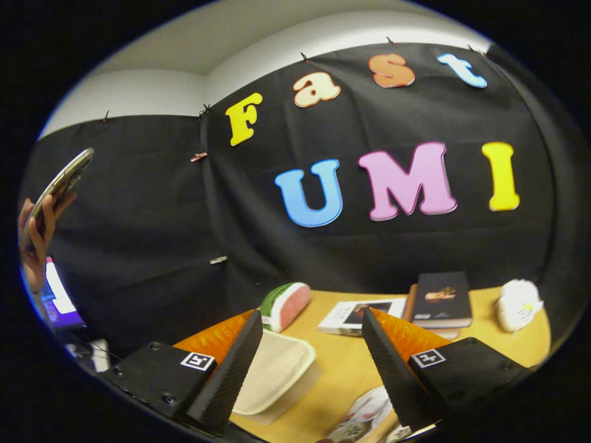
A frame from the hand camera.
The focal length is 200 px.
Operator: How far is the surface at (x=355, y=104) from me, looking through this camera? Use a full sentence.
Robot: The image puts the surface at (x=355, y=104) at a depth of 71.9 centimeters.
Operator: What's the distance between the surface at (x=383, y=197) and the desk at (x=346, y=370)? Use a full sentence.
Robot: The distance separating the surface at (x=383, y=197) and the desk at (x=346, y=370) is roughly 71.4 centimeters.
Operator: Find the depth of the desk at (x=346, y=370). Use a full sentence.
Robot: Along the camera's viewing axis, the desk at (x=346, y=370) is 37.9 centimeters out.
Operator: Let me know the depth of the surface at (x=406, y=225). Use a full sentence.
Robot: The camera sees the surface at (x=406, y=225) at a depth of 72.2 centimeters.
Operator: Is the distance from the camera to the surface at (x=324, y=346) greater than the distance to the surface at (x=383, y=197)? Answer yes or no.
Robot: no
